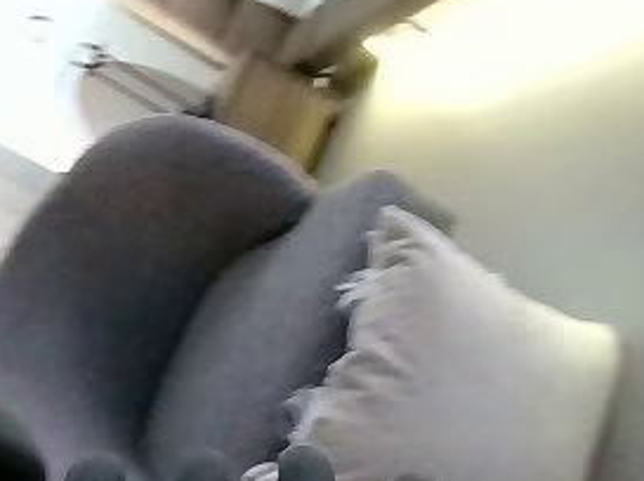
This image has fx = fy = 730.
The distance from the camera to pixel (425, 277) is 93.3 cm.
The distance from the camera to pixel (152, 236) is 142.1 cm.
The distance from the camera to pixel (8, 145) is 242.9 cm.
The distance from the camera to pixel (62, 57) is 250.3 cm.
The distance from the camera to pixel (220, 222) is 132.1 cm.
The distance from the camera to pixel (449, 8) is 194.5 cm.
